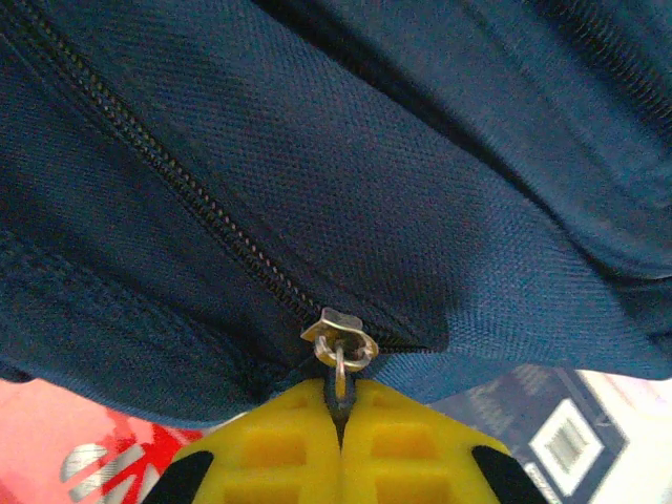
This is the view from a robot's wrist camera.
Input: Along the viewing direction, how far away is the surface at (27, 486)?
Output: 0.134 m
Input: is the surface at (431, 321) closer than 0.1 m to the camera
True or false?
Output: true
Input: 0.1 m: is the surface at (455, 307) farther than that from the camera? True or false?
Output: false
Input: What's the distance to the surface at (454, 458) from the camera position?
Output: 0.061 m
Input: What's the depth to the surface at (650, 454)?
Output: 0.221 m
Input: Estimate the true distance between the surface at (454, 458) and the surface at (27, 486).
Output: 0.147 m
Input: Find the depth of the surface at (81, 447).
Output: 0.141 m
